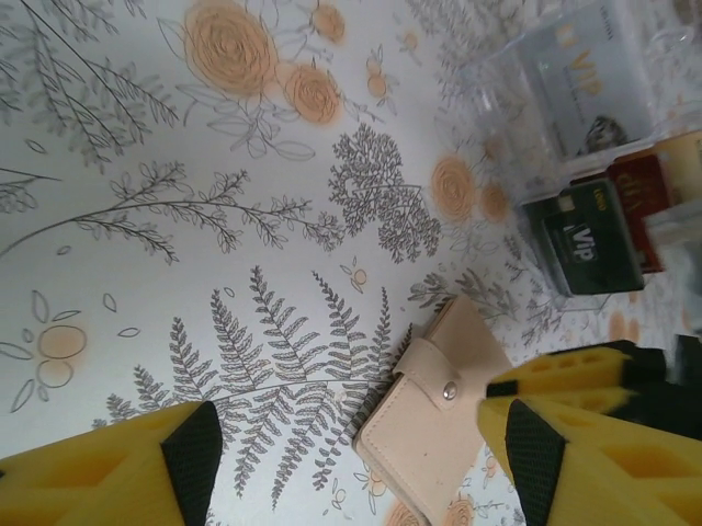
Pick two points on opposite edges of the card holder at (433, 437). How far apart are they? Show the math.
True size ≈ 10.8 cm
Edges: (393, 492), (485, 326)
Size in the image = √((485 − 393)² + (492 − 326)²) = 190 px
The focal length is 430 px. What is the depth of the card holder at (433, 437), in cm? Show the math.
Distance from the camera = focal length × true size ÷ size in the image = 430 × 10.8 ÷ 190 = 24.4 cm
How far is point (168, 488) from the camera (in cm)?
7.0
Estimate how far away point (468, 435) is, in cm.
24.5
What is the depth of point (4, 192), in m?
0.130
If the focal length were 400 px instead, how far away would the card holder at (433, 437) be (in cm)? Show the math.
Distance from the camera = focal length × true size ÷ size in the image = 400 × 10.8 ÷ 190 = 22.7 cm
